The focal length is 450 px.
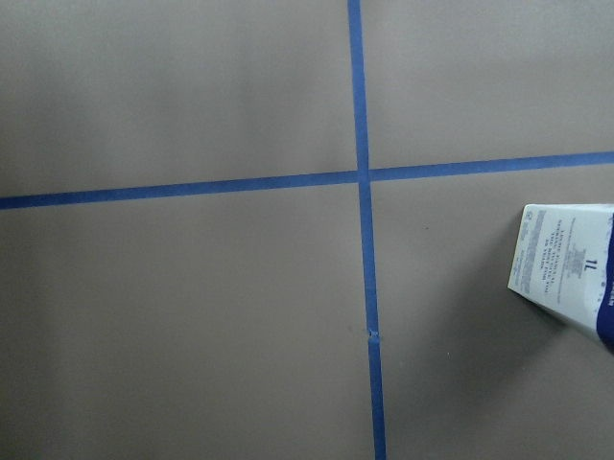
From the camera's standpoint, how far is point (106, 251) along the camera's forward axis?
37.5 centimetres

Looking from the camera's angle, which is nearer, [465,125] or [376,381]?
[465,125]

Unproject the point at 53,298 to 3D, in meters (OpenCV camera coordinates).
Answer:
(-0.217, 0.056, 0.380)

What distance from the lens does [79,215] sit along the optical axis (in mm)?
372

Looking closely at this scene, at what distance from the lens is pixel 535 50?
348 millimetres

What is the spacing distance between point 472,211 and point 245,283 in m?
0.196

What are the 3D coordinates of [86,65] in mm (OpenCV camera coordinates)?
(-178, -135, 359)

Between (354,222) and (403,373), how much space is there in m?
0.135

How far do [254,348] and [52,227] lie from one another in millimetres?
198

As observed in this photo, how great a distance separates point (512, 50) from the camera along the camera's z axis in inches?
13.73

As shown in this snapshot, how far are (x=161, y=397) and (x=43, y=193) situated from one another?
0.655 ft

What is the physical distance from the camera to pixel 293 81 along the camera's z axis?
356 millimetres

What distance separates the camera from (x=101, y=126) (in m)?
0.364

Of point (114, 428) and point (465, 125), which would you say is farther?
point (114, 428)

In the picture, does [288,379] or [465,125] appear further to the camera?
[288,379]

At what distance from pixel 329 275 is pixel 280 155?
4.20 inches

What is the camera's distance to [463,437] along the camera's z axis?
38.4 cm

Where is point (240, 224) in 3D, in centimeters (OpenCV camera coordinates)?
(-5.6, -0.7, 36.9)

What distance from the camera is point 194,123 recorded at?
0.361 m

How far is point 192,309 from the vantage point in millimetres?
378

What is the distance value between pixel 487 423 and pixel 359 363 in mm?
122
